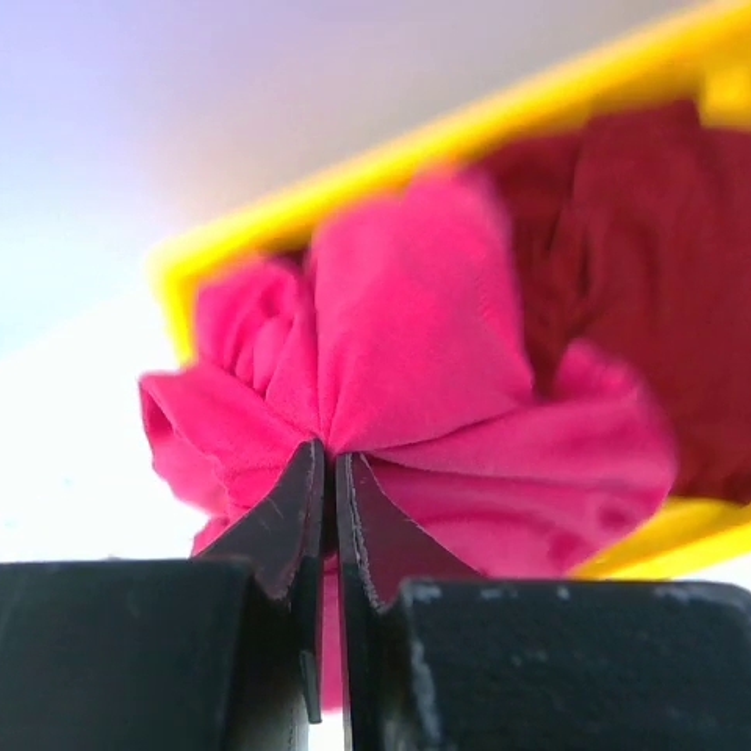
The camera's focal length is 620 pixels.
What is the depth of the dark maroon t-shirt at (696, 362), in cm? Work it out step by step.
Real size: about 21.0 cm
Edges: (624, 111), (736, 502)
Size in the image = sqrt((736 - 624)^2 + (502 - 111)^2) = 407 px
Distance = focal length * real size / size in the image = 620 * 21.0 / 407 = 32.0 cm
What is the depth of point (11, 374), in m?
0.426
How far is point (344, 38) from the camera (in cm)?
27.5
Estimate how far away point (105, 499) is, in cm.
39.8
